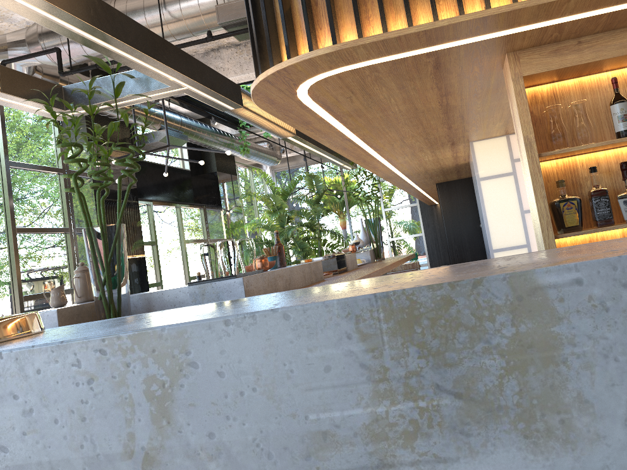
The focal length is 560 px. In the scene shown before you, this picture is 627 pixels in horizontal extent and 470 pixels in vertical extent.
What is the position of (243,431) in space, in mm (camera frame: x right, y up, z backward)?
(-79, -224, -674)

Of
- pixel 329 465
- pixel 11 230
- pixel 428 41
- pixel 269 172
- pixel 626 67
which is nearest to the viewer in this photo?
pixel 329 465

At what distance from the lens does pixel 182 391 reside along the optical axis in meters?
0.69

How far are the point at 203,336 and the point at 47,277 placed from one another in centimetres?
757

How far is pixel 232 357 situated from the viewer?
68cm

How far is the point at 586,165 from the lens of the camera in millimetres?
2600

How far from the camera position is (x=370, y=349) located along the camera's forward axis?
633mm

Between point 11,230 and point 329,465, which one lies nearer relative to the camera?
point 329,465

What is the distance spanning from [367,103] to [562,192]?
1.14 m

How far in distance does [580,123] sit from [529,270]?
2.15 metres

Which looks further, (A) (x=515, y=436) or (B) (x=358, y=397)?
(B) (x=358, y=397)

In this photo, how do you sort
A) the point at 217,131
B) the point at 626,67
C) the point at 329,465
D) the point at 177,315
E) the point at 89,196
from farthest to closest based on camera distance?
1. the point at 217,131
2. the point at 89,196
3. the point at 626,67
4. the point at 177,315
5. the point at 329,465

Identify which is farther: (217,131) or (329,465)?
(217,131)

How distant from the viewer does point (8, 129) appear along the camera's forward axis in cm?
724

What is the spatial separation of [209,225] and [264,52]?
9.57 metres

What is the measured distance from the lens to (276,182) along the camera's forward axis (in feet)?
52.2

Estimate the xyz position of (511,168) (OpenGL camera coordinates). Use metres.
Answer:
(1.76, 0.58, -4.83)

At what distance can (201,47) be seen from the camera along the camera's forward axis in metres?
8.06

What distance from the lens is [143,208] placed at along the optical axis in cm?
982

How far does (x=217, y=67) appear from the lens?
8217 millimetres

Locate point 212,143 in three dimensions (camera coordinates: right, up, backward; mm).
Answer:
(-1829, 1673, -10292)

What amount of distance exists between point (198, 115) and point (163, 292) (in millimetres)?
9148

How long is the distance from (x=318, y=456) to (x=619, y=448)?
0.32 m
